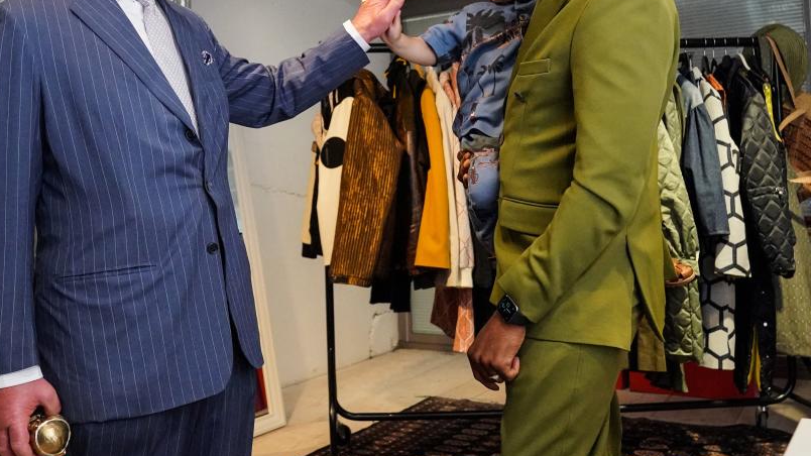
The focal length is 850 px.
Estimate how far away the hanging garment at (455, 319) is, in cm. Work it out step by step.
Edges: (454, 287), (454, 352)
True size: about 22.5 cm
Apparent size = 352 - 287 = 65 px
Distance = focal length * true size / apparent size = 850 * 22.5 / 65 = 294.2 cm
